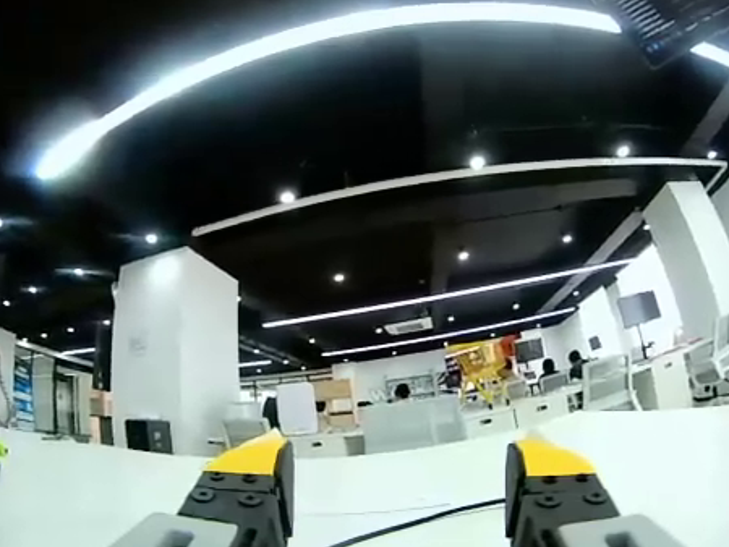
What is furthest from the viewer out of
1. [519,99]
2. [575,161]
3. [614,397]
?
[575,161]

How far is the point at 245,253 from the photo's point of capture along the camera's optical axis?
3.917m

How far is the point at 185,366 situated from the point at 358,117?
2.517 meters

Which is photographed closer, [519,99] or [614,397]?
[614,397]

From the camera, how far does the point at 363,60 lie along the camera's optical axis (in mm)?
2030

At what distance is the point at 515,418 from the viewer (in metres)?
1.991

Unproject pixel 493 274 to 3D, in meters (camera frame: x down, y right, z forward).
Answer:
(0.012, 2.094, 5.313)

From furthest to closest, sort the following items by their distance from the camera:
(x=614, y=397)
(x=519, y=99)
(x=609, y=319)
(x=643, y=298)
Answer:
(x=609, y=319), (x=643, y=298), (x=519, y=99), (x=614, y=397)

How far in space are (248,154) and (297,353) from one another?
11.415 feet

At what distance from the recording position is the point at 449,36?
183.7 centimetres

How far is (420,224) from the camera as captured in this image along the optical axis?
393.5 cm

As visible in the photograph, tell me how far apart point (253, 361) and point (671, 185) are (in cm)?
642.0

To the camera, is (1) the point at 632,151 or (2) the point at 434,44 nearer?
(2) the point at 434,44

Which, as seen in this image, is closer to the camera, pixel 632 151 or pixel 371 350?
pixel 632 151

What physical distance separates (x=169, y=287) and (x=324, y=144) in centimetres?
190.8

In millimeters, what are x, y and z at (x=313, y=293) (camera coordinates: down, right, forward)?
(315, -797, 5296)

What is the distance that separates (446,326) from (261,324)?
300.5 centimetres

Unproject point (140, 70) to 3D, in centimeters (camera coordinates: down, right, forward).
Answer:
(-140.3, -160.6, 168.8)

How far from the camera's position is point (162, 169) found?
265.0 cm

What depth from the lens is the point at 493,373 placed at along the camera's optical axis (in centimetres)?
233.4

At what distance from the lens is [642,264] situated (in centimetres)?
467.6

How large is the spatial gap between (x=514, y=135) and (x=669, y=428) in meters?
2.929

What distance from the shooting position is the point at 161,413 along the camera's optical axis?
238.1 cm
